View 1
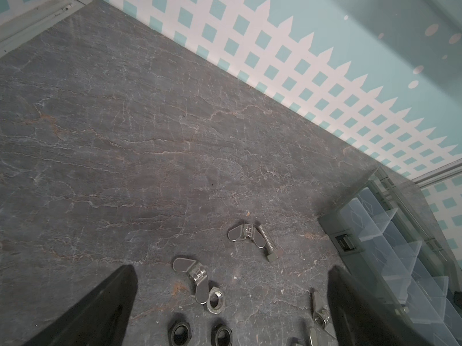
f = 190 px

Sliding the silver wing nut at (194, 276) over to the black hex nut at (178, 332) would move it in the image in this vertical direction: down.
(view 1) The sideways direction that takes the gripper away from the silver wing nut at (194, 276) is right.
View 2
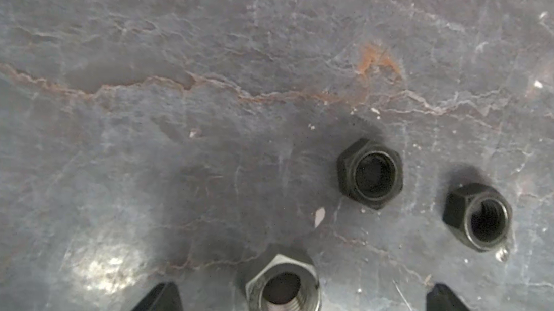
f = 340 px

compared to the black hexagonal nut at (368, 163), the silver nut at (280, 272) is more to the left in this shot.
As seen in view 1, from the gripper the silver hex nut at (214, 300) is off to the left.
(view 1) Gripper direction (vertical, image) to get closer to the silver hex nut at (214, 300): down.
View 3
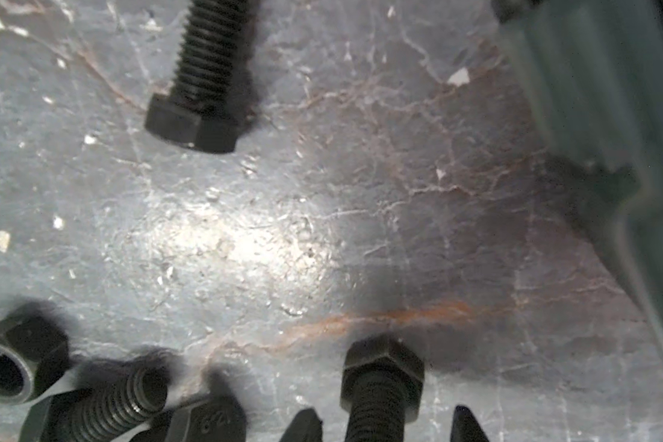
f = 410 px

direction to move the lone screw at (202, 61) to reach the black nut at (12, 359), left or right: left
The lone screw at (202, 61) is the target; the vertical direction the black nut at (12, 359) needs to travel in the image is up.
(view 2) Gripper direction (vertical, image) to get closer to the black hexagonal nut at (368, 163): up.
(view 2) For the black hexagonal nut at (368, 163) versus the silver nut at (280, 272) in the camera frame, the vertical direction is up.
